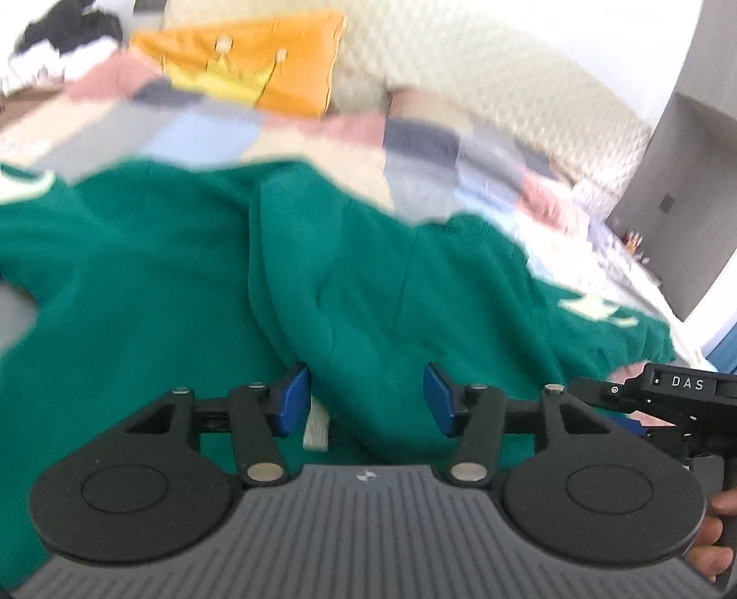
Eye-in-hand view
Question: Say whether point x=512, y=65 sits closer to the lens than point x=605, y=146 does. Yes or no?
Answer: Yes

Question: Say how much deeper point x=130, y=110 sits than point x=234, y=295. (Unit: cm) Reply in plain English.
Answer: Close to 21.8 centimetres.

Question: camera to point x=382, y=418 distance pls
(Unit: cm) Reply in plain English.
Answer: Around 18.7 centimetres.

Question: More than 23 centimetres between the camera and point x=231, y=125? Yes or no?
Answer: Yes

